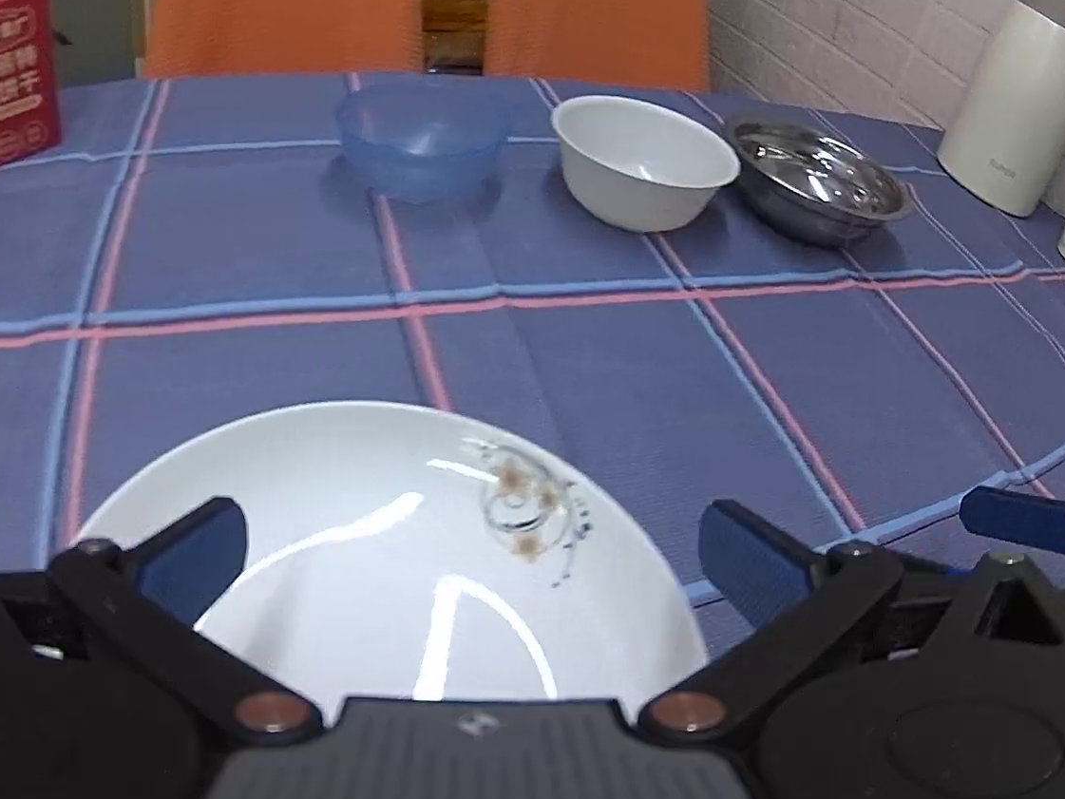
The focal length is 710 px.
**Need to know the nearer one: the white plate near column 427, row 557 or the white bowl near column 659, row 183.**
The white plate

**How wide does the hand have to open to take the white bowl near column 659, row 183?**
9.2 cm

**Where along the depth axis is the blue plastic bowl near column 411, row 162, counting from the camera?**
36.1 cm

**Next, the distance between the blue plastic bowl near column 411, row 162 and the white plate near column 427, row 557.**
22.6 cm

